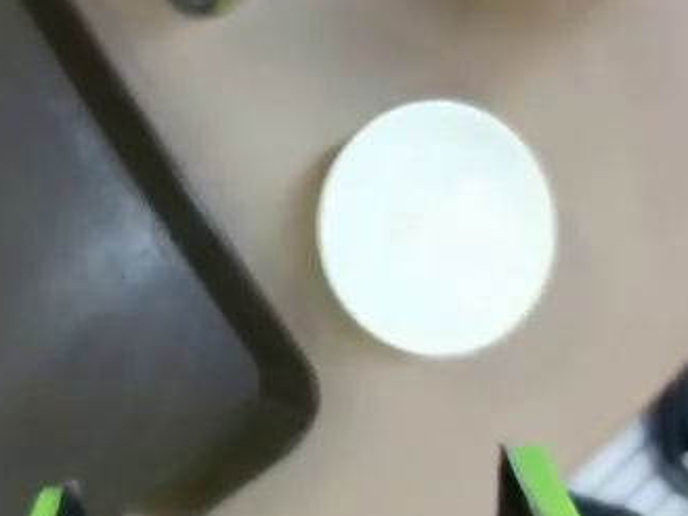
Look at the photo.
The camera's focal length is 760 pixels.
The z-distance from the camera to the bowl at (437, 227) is 0.38 m.
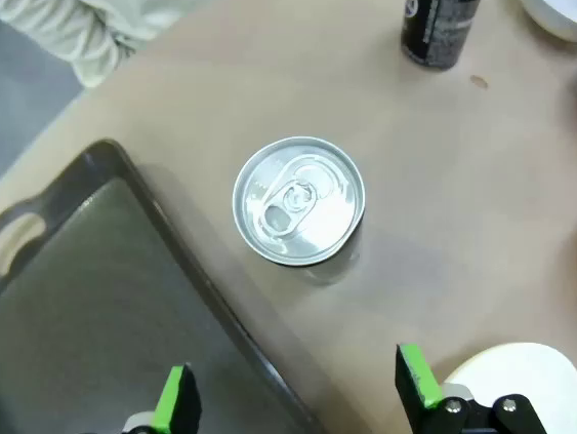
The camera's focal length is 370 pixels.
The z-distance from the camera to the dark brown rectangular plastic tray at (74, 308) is 0.23 m.
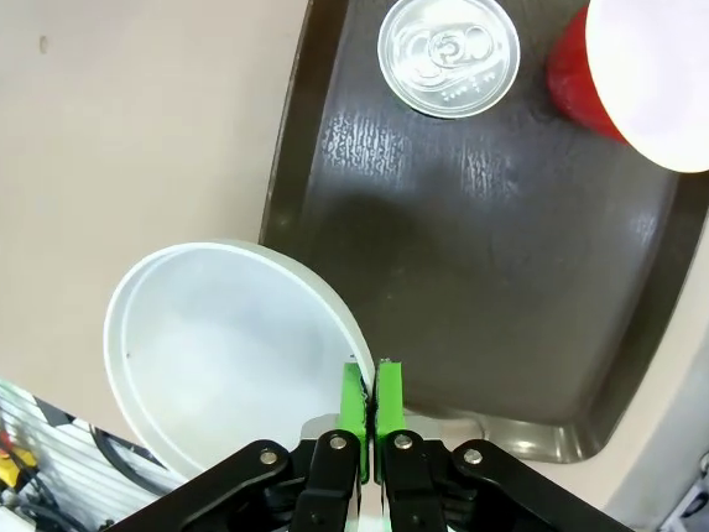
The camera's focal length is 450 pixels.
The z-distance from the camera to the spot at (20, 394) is 0.59 m.
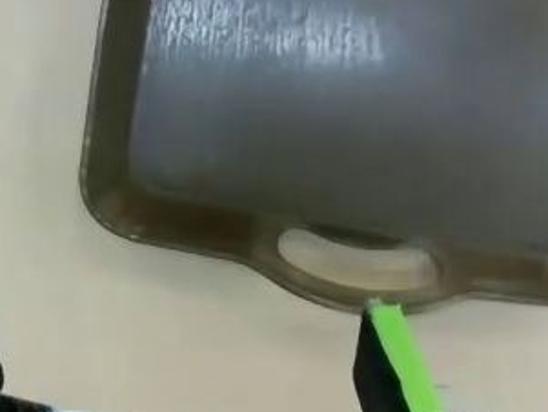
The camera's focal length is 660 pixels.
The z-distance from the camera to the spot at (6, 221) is 0.34 m.
